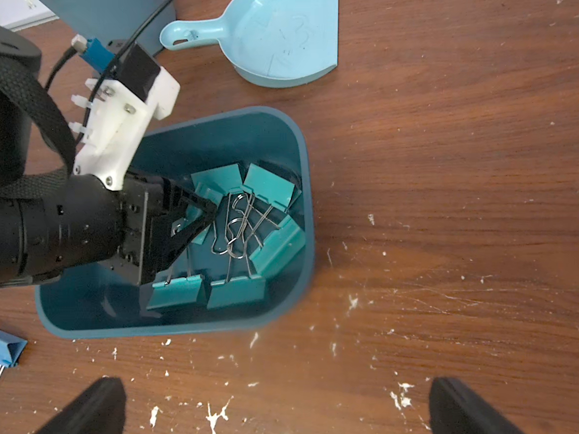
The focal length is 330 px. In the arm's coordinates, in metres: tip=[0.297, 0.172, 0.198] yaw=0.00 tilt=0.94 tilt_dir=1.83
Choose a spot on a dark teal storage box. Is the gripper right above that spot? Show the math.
Dark teal storage box: at (88, 307)
Going straight down, the gripper lands at: (338, 382)
Offset right in the picture ≈ -0.229 m
Offset up in the picture ≈ 0.059 m
Picture right, in the arm's axes = (cos(yaw), sin(yaw)) = (cos(0.00), sin(0.00)) = (1.000, 0.000)
Picture up, in the arm's axes = (-sin(yaw), cos(yaw)) = (0.000, 1.000)
Move = offset right · picture right + offset up · picture up = -0.229 · (1.000, 0.000) + 0.059 · (0.000, 1.000) = (-0.229, 0.059) m
New position = tip + move = (0.297, 0.172) + (-0.229, 0.059) = (0.068, 0.231) m
Distance to move = √((-0.229)² + 0.059²) = 0.236 m
Lined up (within 0.02 m)? 0.236 ≥ 0.02, so no
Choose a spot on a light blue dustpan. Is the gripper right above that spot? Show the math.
Light blue dustpan: at (275, 32)
Going straight down, the gripper lands at: (338, 382)
Offset right in the picture ≈ -0.036 m
Offset up in the picture ≈ 0.343 m
Picture right, in the arm's axes = (cos(yaw), sin(yaw)) = (cos(0.00), sin(0.00)) = (1.000, 0.000)
Picture up, in the arm's axes = (-sin(yaw), cos(yaw)) = (0.000, 1.000)
Move = offset right · picture right + offset up · picture up = -0.036 · (1.000, 0.000) + 0.343 · (0.000, 1.000) = (-0.036, 0.343) m
New position = tip + move = (0.297, 0.172) + (-0.036, 0.343) = (0.261, 0.515) m
Distance to move = √((-0.036)² + 0.343²) = 0.345 m
Lined up (within 0.02 m)? 0.345 ≥ 0.02, so no
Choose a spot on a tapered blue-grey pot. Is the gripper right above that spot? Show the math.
Tapered blue-grey pot: at (105, 2)
Going straight down, the gripper lands at: (338, 382)
Offset right in the picture ≈ -0.200 m
Offset up in the picture ≈ 0.344 m
Picture right, in the arm's axes = (cos(yaw), sin(yaw)) = (cos(0.00), sin(0.00)) = (1.000, 0.000)
Picture up, in the arm's axes = (-sin(yaw), cos(yaw)) = (0.000, 1.000)
Move = offset right · picture right + offset up · picture up = -0.200 · (1.000, 0.000) + 0.344 · (0.000, 1.000) = (-0.200, 0.344) m
New position = tip + move = (0.297, 0.172) + (-0.200, 0.344) = (0.097, 0.516) m
Distance to move = √((-0.200)² + 0.344²) = 0.398 m
Lined up (within 0.02 m)? 0.398 ≥ 0.02, so no
